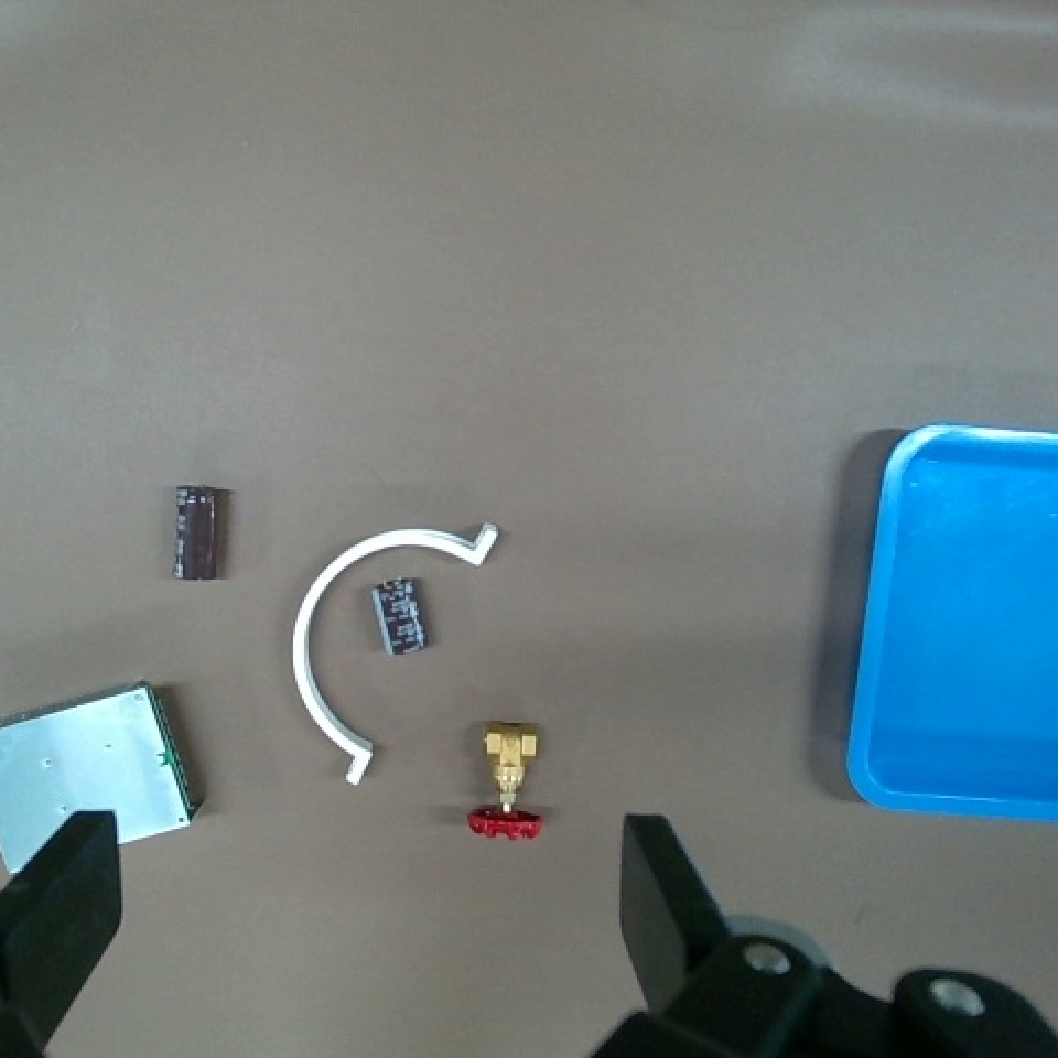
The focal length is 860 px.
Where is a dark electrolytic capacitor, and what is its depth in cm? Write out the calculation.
Position in the image: (192, 497)
Edge pixels: (196, 486), (196, 578)
Size in the image = 578 − 486 = 92 px
Actual size ≈ 6.1 cm
Depth = focal length × actual size ÷ size in the image = 860 × 6.1 ÷ 92 = 57.0 cm
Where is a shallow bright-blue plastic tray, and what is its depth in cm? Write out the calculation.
Position in the image: (986, 710)
Edge pixels: (982, 813), (1010, 430)
Size in the image = √((1010 − 982)² + (813 − 430)²) = 384 px
Actual size ≈ 26.1 cm
Depth = focal length × actual size ÷ size in the image = 860 × 26.1 ÷ 384 = 58.5 cm
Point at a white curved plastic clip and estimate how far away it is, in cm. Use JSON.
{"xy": [472, 552], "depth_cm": 56.6}
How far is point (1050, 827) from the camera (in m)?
0.61
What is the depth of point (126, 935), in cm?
61.3
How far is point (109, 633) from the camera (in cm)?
59.3
